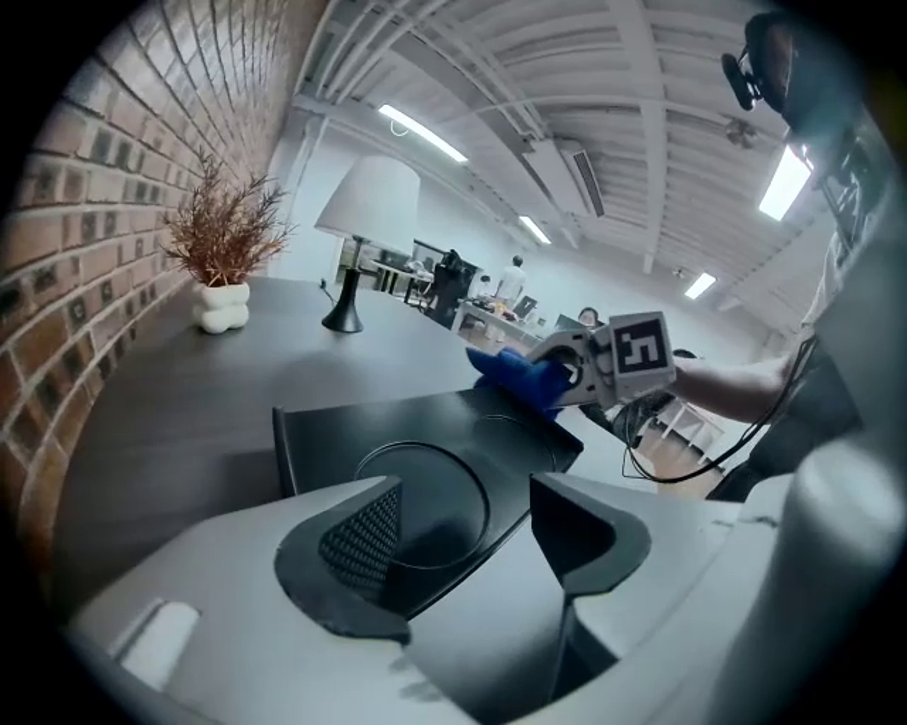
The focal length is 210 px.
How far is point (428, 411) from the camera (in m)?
0.147
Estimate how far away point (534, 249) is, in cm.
434.7
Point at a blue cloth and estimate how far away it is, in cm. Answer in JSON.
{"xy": [543, 381], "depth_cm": 26.0}
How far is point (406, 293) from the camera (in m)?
3.489
